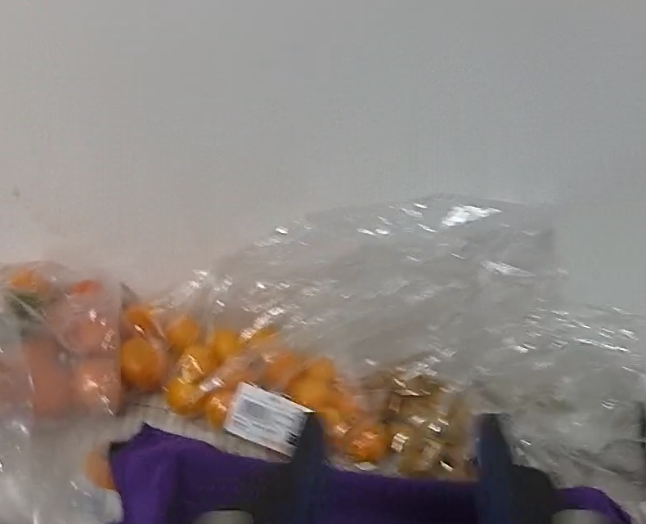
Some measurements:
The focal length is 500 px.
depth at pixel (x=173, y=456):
27 cm
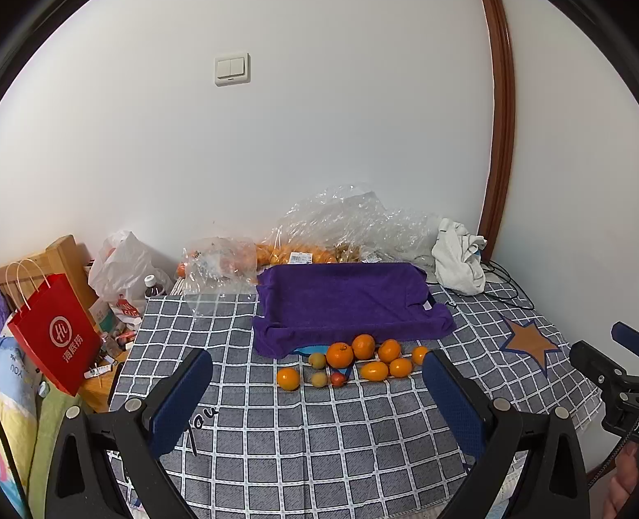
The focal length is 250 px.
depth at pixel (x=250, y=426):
27 cm
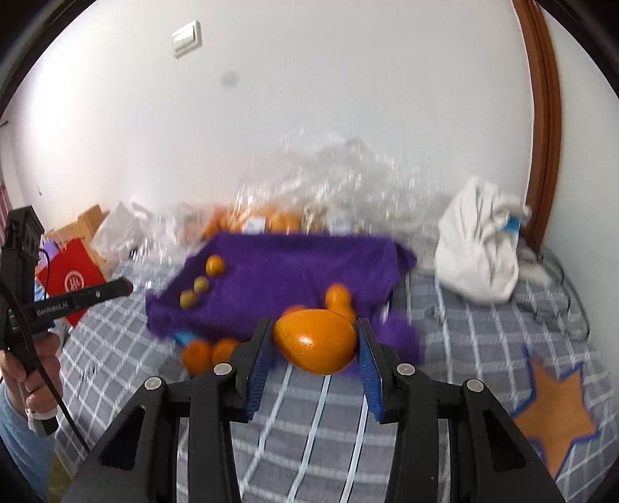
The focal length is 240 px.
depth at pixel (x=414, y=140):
41 cm
